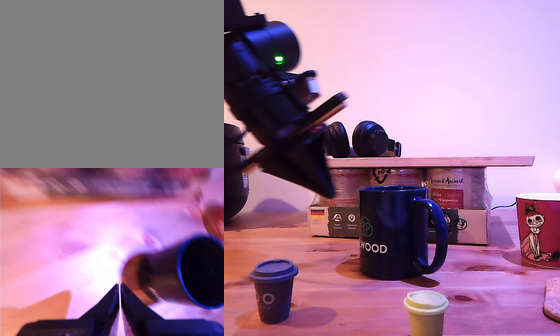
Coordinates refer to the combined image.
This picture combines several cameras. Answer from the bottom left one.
Input: Pixel (153, 231) — depth? Tell me briefly.
Output: Approximately 0.277 m.
Input: Are the camera and pixel (112, 288) more than 0.05 m apart?
Output: Yes
Input: Identify whichever of pixel (27, 297) and pixel (156, 181) lies farther from the camera. Tell me briefly.
Output: Pixel (156, 181).
Input: Work out which of pixel (69, 224) and pixel (17, 275) is closer to the camera. Tell me briefly.
Output: pixel (17, 275)
Input: How far is pixel (156, 181) from pixel (112, 288)? Tell me briefly.
Output: Approximately 0.199 m.
Input: Distance, pixel (95, 310) to pixel (17, 275)? Answer in a sentence.
Output: The distance is about 0.161 m.
Input: Would pixel (95, 310) be more than 0.18 m from the camera in this shot?
Output: No
